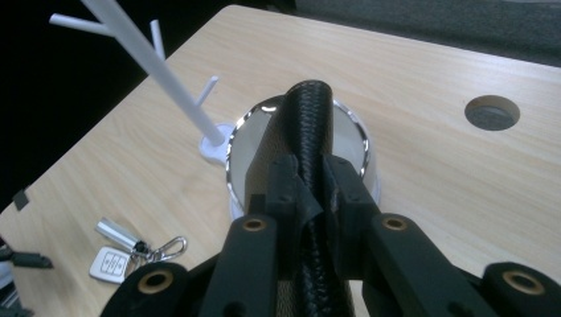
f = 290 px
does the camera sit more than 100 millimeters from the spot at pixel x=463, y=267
Yes.
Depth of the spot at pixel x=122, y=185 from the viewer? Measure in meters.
0.431 meters.
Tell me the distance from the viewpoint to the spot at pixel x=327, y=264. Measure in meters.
0.083 meters.
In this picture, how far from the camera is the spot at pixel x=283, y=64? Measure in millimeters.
467 millimeters.
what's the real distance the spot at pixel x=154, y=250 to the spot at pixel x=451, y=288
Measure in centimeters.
36.6 centimeters.
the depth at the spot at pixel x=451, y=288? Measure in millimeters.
49 millimeters.
